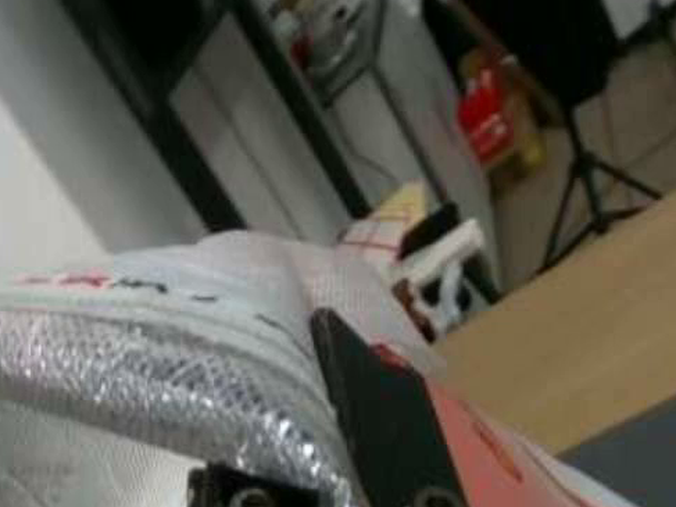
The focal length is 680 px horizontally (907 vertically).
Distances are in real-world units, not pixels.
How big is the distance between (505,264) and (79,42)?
5.204 ft

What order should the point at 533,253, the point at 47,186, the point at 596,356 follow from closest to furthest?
the point at 596,356, the point at 47,186, the point at 533,253

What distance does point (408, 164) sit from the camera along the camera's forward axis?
6.287ft

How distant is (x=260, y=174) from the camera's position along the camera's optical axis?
1263mm

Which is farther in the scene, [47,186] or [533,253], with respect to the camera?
[533,253]

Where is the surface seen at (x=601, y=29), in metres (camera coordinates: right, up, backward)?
(0.984, 0.626, -2.746)

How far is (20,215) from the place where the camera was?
2.913 ft

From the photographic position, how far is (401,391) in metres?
0.128

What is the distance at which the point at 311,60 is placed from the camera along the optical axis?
1944 millimetres

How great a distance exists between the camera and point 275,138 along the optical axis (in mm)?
1380

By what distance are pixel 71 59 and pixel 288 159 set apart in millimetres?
514

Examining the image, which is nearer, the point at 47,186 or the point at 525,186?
the point at 47,186

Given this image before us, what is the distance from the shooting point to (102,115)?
3.238ft

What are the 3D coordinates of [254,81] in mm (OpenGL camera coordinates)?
(-174, 261, -1389)

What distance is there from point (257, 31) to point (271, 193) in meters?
0.296

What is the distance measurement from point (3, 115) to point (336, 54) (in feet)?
3.786

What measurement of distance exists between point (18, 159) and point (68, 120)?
9.2 cm

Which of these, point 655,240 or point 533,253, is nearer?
point 655,240

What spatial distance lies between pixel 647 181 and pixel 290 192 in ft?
4.367

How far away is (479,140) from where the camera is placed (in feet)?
8.415

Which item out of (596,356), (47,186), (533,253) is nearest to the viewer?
(596,356)

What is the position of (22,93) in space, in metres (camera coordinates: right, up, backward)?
(-0.423, 0.162, -0.870)

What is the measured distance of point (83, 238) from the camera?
88.3cm
